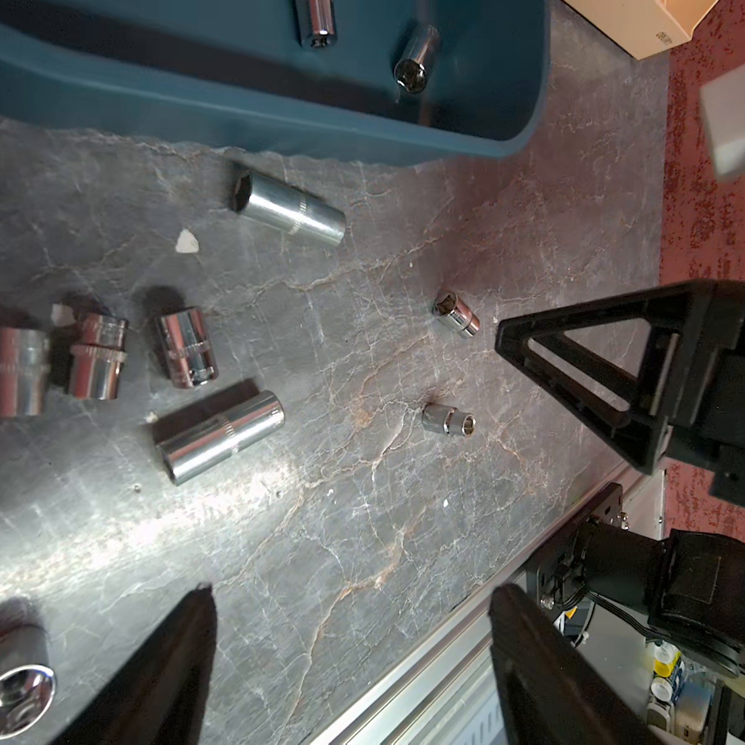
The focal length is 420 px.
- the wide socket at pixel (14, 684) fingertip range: 4 in
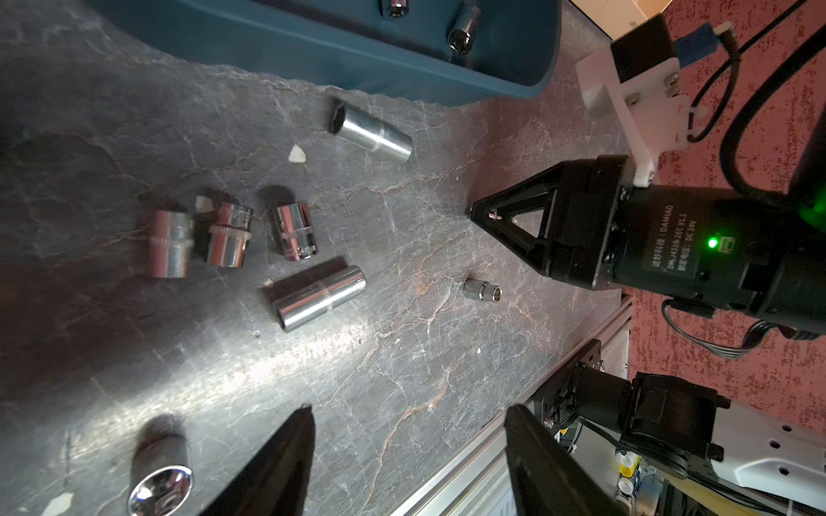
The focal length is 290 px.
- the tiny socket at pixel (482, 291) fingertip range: 6 in
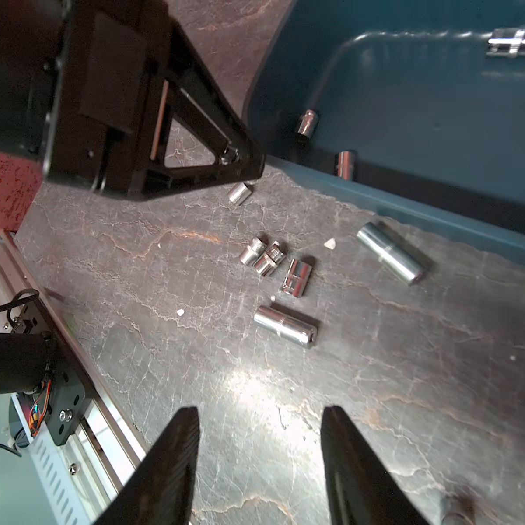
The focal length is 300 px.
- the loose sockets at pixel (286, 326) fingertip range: 5 in
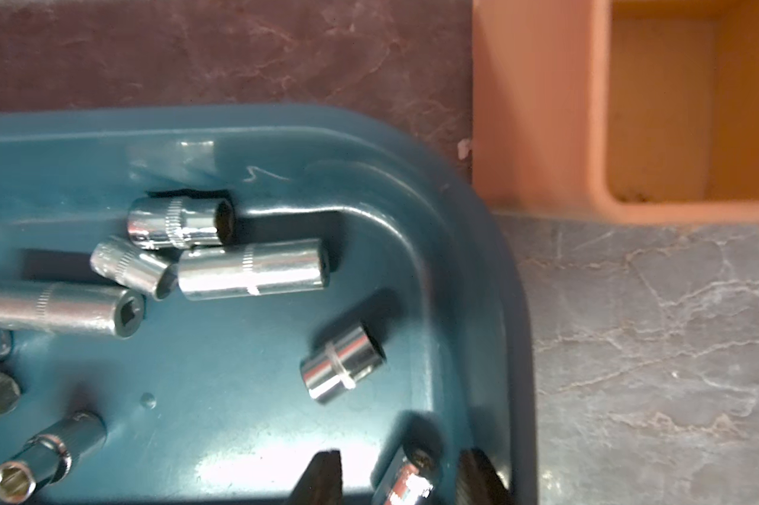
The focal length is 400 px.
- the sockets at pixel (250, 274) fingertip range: 3 in
